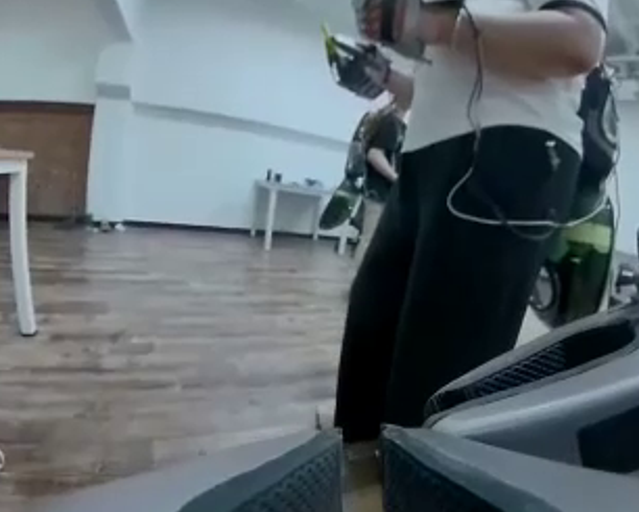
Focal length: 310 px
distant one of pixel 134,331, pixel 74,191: pixel 74,191
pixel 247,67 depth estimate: 3.60 meters
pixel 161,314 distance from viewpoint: 1.57 meters
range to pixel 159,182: 3.69 meters
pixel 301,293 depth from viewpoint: 2.21 meters
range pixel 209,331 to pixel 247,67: 3.43 meters
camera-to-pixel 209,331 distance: 1.48 meters
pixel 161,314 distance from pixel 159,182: 2.69 meters
